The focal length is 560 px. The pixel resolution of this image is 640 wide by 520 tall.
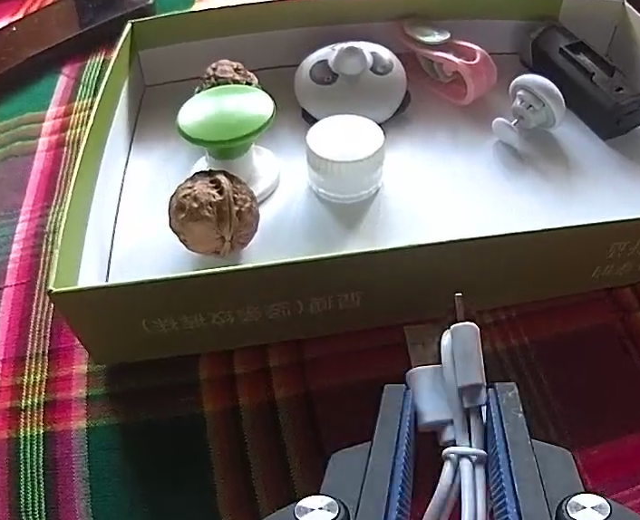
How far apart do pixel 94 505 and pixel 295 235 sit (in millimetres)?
105

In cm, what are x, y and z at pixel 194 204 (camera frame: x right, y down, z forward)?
(-3.7, -1.6, 16.2)

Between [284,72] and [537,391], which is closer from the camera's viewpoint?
[537,391]

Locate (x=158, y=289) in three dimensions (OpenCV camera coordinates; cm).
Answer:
(-4.0, 0.7, 13.2)

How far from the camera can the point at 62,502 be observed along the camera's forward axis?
0.134 meters

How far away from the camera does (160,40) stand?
0.229 meters

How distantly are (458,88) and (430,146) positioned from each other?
3.6cm

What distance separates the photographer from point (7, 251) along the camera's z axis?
0.191 m

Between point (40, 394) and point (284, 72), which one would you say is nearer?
point (40, 394)

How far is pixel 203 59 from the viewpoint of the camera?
0.784ft

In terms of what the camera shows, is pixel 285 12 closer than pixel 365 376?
No

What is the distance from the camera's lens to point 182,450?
14.3cm

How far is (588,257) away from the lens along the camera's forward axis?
0.146 m

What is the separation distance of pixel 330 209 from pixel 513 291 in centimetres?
6.9

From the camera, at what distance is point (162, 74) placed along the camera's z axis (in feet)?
0.791

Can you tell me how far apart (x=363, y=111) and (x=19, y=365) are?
0.511 ft

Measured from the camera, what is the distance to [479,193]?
0.636ft
